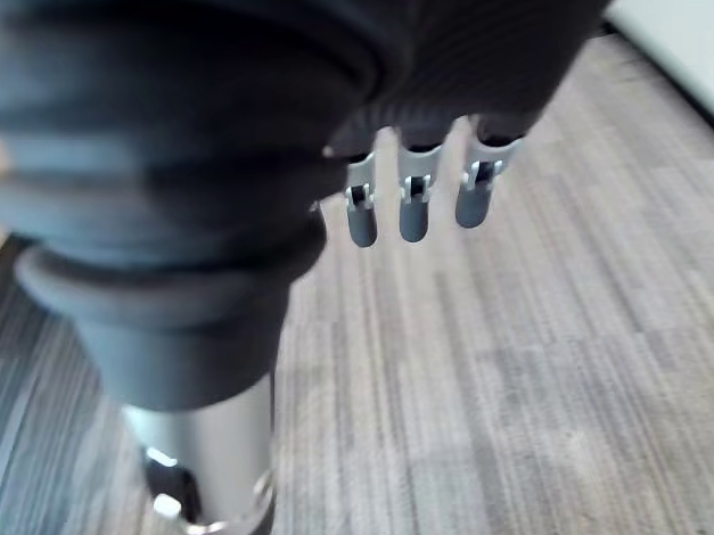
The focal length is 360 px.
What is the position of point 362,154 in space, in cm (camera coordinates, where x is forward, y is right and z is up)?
(13.5, 0.2, 4.1)

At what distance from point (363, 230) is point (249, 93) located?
0.437ft

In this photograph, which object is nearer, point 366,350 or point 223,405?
point 223,405

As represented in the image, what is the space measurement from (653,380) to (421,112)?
566 mm

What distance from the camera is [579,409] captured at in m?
0.46

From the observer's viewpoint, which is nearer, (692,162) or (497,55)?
(497,55)

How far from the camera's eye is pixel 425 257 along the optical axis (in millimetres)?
599

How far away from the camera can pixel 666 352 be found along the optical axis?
1.594 feet

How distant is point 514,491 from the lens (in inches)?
16.24

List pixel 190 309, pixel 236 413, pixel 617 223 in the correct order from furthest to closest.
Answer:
pixel 617 223, pixel 236 413, pixel 190 309

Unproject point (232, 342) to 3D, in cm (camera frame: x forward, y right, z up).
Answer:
(6.6, -2.3, -1.4)

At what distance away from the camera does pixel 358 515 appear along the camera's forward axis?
405 mm

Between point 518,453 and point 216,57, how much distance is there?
50.9 cm

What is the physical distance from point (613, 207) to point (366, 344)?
47.0 centimetres

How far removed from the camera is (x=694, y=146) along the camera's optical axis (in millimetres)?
685

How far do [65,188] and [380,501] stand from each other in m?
0.47

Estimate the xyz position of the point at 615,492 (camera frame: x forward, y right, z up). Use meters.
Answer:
(0.406, 0.292, -0.255)

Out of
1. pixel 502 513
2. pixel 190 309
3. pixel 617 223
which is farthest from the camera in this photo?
pixel 617 223

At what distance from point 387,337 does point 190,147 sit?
0.50 metres

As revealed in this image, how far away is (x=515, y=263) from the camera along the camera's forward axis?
0.58 meters

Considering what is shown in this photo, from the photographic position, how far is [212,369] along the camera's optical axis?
6.7 centimetres

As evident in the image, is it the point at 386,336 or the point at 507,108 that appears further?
the point at 386,336

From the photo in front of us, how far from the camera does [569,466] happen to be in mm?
423
